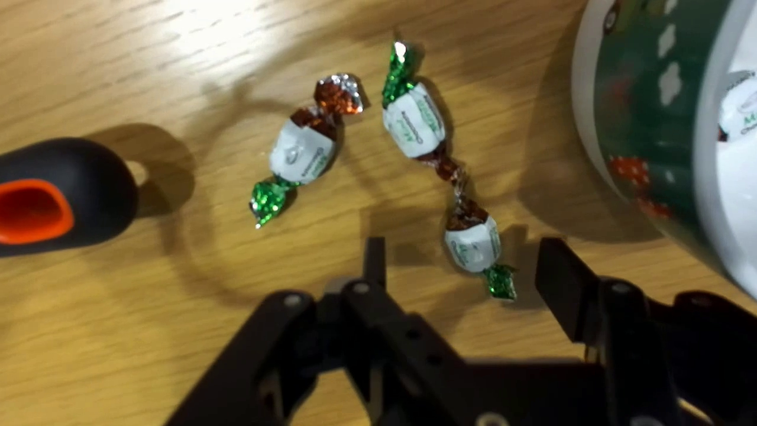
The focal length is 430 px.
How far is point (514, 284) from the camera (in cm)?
19.3
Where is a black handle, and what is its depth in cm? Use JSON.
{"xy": [65, 195], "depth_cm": 13.2}
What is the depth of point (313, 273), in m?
0.189
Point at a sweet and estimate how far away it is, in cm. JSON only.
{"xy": [741, 110], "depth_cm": 14.8}
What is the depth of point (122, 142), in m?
0.166
